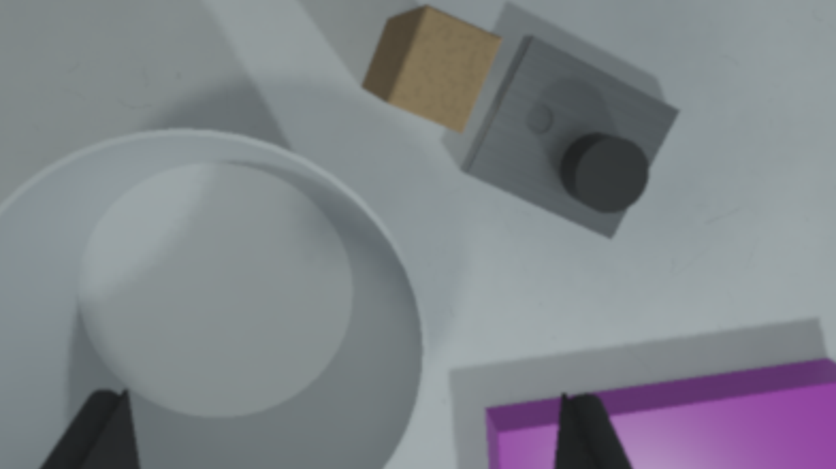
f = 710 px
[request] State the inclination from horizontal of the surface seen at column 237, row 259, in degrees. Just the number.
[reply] 0
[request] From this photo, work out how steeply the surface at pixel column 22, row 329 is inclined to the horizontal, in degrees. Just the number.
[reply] 73
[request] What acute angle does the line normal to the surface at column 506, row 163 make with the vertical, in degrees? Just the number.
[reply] 0
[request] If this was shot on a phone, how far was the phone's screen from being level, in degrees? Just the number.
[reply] 17
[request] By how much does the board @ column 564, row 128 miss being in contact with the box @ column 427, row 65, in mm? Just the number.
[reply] 29
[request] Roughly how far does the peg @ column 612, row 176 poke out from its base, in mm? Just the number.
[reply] 18
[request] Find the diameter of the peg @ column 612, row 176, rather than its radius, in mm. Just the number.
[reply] 30
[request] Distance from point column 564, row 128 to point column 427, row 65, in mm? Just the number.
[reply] 111
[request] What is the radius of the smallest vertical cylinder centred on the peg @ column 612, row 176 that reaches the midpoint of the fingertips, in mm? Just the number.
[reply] 119
